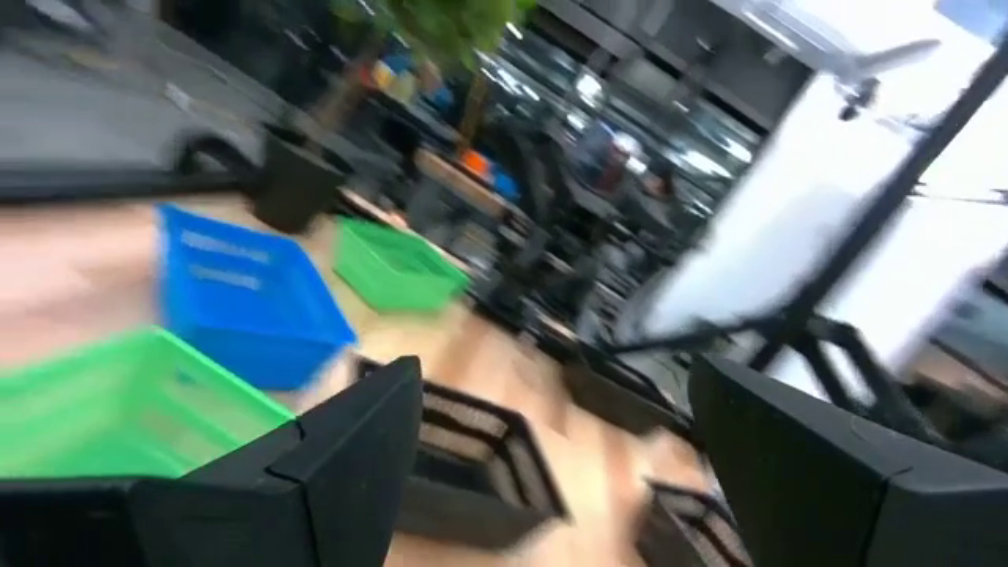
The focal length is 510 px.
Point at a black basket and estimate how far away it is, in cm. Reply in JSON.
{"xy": [615, 392], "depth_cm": 67.3}
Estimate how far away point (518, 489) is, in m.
0.39
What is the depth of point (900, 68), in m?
3.94
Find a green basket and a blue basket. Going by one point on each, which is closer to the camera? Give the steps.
Green basket: at (429, 282), depth ~ 61.4 cm
Blue basket: at (249, 307), depth ~ 43.7 cm
Compare the depths: 43.7 < 61.4
Closer to the camera: blue basket
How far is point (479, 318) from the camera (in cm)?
75.0
